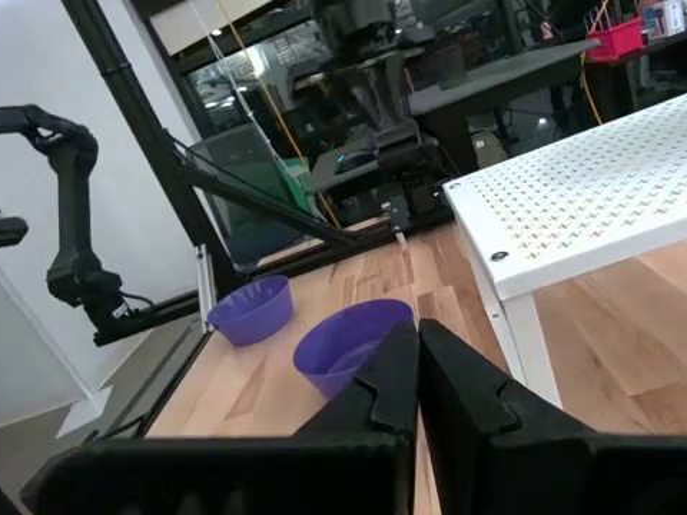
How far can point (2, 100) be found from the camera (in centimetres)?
270.6

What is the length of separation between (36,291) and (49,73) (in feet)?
4.292

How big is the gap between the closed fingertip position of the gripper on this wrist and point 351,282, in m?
0.573

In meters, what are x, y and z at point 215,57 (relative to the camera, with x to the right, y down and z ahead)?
(-0.934, -1.466, 3.477)

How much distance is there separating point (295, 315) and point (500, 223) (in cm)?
41.5

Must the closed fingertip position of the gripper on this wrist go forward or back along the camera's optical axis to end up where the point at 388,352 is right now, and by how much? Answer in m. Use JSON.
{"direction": "back", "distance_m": 0.024}

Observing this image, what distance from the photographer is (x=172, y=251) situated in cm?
337.8

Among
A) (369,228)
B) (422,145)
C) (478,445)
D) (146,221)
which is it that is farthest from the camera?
(146,221)

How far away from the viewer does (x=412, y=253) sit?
684 millimetres

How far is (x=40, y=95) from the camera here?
2.850 m

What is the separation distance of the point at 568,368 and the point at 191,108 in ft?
12.276

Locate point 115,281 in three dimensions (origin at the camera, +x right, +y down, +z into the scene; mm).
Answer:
(-415, 43, 875)

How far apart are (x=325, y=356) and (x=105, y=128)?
319.4cm

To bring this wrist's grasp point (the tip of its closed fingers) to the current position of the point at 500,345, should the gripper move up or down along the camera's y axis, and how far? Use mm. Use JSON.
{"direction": "down", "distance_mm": 59}

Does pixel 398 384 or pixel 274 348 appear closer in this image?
pixel 398 384

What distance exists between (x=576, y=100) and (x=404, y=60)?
2.417 metres

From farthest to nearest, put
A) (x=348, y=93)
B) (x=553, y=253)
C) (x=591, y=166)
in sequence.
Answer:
1. (x=348, y=93)
2. (x=591, y=166)
3. (x=553, y=253)

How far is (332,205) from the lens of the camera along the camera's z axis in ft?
3.861

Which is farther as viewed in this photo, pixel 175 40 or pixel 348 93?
pixel 175 40

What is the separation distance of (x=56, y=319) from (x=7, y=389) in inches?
22.83

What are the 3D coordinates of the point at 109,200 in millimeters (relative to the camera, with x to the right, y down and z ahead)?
(-1504, -364, 3094)

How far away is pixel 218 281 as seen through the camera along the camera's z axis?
823 mm

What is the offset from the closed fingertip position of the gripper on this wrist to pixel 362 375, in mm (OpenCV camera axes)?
(-14, 0, -33)

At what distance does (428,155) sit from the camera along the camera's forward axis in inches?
27.89

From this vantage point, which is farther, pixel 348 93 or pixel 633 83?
pixel 633 83

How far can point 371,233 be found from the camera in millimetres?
785

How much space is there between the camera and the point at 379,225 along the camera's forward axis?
0.827 m
